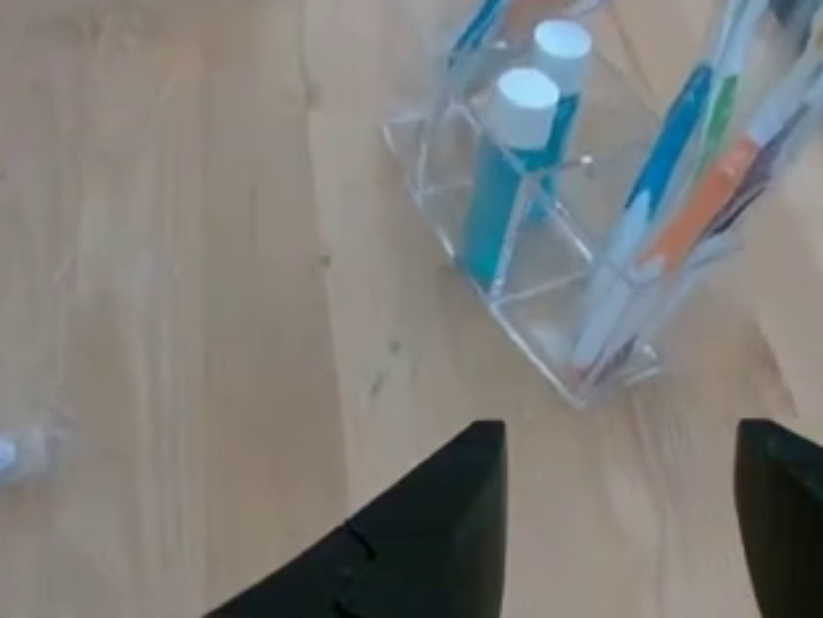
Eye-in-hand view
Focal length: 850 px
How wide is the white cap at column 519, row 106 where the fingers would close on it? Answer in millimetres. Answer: The white cap at column 519, row 106: about 24 mm.
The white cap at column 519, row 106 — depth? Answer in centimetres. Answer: 29.6 cm or so.
